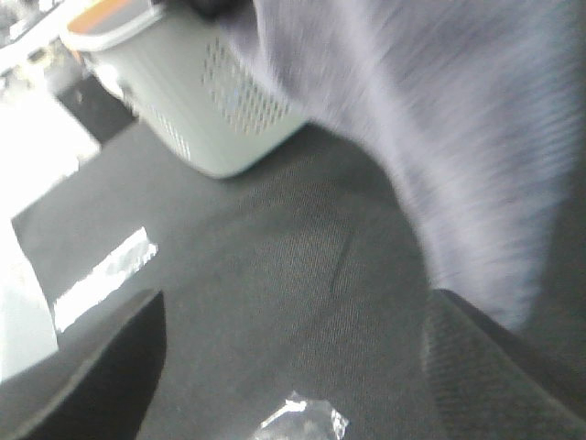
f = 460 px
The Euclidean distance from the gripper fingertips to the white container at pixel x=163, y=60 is 39.3 cm.
